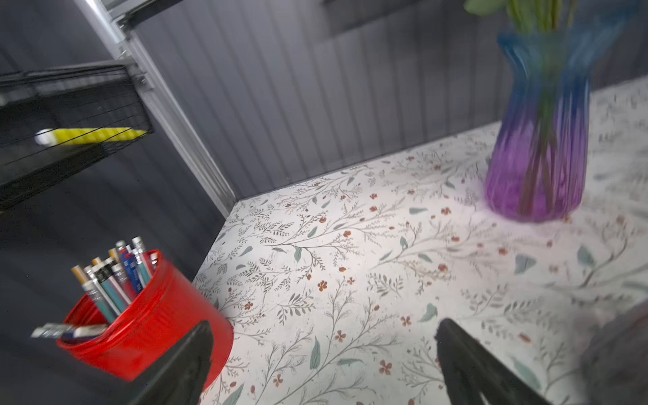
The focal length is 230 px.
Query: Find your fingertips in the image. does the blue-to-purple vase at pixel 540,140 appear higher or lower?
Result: higher
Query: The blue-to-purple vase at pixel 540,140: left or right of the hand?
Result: right
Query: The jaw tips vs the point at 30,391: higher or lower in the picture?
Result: higher
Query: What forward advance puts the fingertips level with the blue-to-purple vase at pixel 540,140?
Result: 8 in
